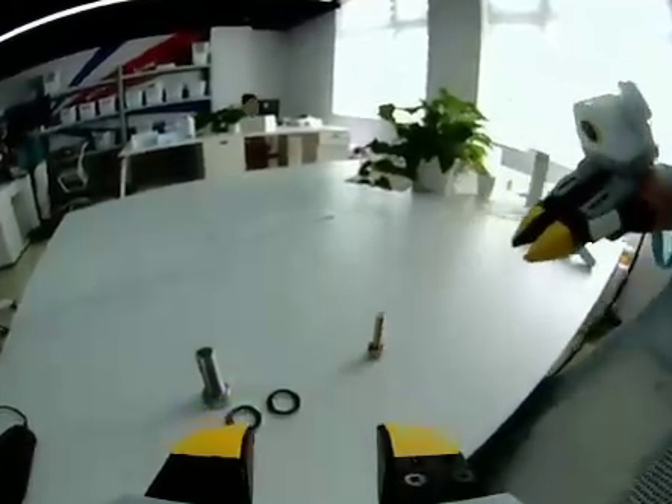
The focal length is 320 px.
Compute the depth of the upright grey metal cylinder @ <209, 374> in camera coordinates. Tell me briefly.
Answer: Roughly 26.3 cm.
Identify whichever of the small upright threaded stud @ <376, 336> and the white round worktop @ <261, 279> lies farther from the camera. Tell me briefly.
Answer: It would be the white round worktop.
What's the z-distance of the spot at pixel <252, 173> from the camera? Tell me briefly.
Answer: Approximately 120.7 cm.
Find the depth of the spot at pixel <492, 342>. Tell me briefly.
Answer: Depth: 38.5 cm.
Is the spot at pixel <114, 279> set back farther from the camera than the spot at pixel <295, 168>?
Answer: No
